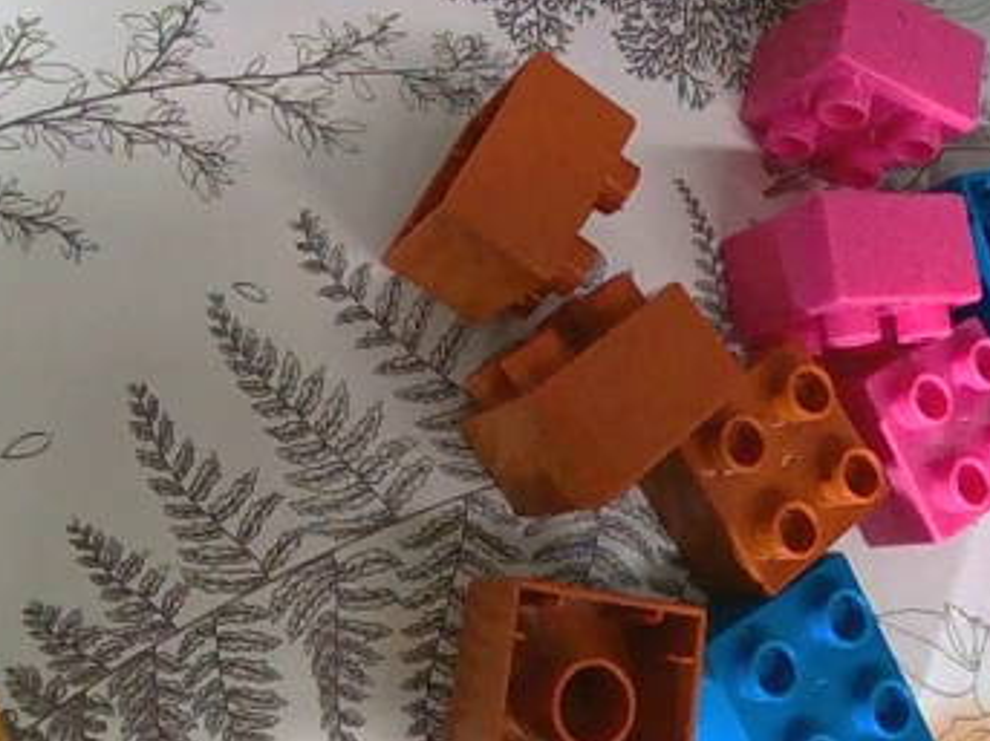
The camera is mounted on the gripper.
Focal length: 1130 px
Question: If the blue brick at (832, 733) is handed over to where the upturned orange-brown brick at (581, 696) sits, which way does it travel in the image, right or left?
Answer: left

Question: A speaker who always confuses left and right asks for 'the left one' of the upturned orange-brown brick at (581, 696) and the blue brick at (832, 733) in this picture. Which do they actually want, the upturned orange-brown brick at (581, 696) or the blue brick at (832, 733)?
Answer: the blue brick

